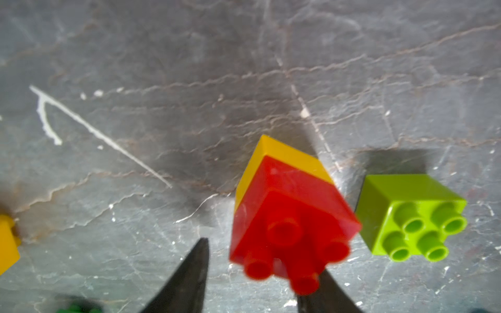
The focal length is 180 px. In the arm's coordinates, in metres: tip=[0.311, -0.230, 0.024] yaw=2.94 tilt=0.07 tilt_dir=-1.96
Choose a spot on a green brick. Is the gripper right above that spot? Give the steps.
Green brick: at (409, 210)
Spot straight below the gripper: (249, 231)
Error right in the picture ~ 0.068 m
Error up in the picture ~ 0.031 m
Picture right, in the arm's axes = (cos(yaw), sin(yaw)) = (cos(2.94), sin(2.94)) = (-0.980, 0.200)
Picture up, in the arm's axes = (-sin(yaw), cos(yaw)) = (-0.200, -0.980)
Move = error right * picture right + error up * picture up = 0.068 * (-0.980, 0.200) + 0.031 * (-0.200, -0.980) = (-0.073, -0.017) m
Target = tip + move = (0.311, -0.230) + (-0.073, -0.017) = (0.238, -0.247) m
Length of the move = sqrt((-0.073)**2 + (-0.017)**2) = 0.075 m
Lined up (within 0.02 m)? 0.075 >= 0.02, so no
